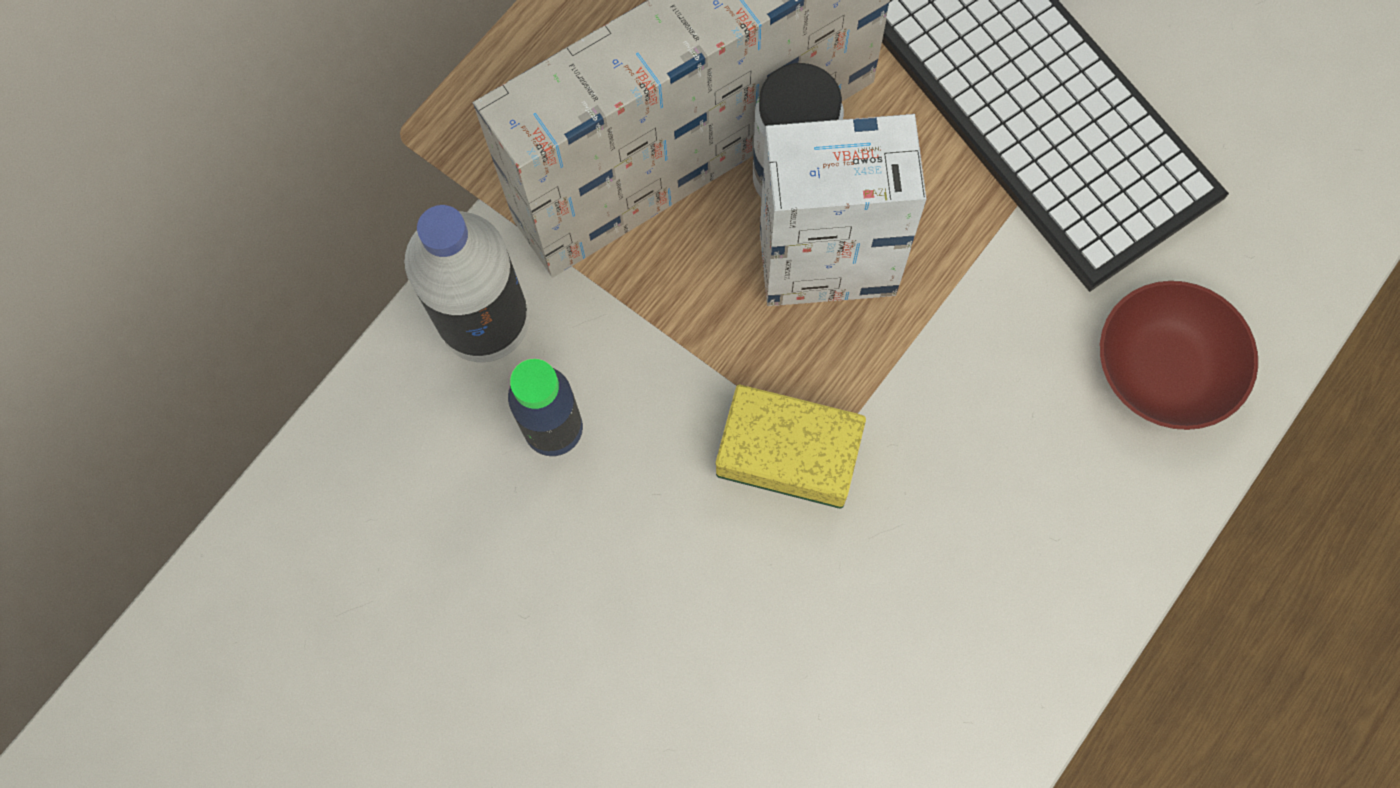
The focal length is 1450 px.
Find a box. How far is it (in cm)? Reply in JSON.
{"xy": [655, 110], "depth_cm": 94.3}
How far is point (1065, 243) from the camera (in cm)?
106.3
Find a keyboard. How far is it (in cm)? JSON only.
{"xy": [1054, 126], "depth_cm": 108.8}
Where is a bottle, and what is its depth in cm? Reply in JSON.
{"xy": [544, 408], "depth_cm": 94.9}
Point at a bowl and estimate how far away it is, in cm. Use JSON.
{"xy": [1179, 355], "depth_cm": 104.7}
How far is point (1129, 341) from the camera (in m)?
1.05
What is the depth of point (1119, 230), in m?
1.06
